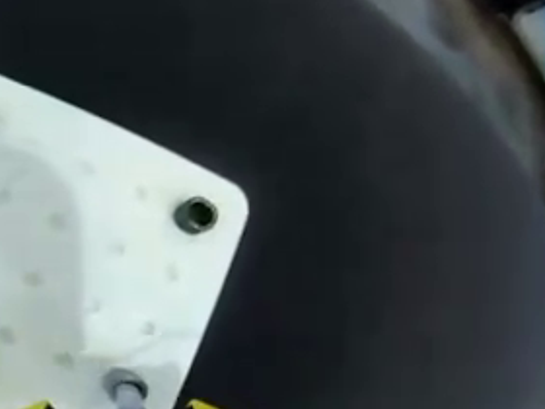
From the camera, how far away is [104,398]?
10.9 cm

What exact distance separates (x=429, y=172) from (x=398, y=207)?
0.123 ft

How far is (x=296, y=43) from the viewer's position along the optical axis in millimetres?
190

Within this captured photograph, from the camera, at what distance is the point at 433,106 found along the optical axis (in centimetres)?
23.7

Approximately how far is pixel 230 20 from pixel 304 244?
0.336ft

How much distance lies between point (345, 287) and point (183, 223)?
3.13 inches

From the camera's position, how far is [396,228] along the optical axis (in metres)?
0.20

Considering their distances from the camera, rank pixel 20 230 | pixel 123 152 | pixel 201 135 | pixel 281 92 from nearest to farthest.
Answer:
pixel 20 230 → pixel 123 152 → pixel 201 135 → pixel 281 92

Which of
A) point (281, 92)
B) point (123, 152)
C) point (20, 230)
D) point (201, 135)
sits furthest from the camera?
point (281, 92)

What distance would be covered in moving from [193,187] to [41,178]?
51 millimetres

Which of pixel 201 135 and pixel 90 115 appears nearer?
pixel 90 115

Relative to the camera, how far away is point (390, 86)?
218 mm

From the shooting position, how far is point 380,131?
0.673 ft

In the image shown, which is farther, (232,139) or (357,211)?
(357,211)

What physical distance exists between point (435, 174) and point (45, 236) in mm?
198

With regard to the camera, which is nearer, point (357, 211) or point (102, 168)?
point (102, 168)

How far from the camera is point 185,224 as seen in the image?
0.13 meters

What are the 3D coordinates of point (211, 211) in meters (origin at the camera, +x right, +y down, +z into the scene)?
(-0.019, 0.002, 0.129)

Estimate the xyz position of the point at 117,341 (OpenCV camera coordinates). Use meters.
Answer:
(-0.047, 0.043, 0.116)

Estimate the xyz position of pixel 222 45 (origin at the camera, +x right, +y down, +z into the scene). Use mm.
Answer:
(-17, -68, 168)

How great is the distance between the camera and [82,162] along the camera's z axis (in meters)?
0.12

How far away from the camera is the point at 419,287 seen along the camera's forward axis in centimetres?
19.9

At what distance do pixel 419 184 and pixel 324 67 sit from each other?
0.08m
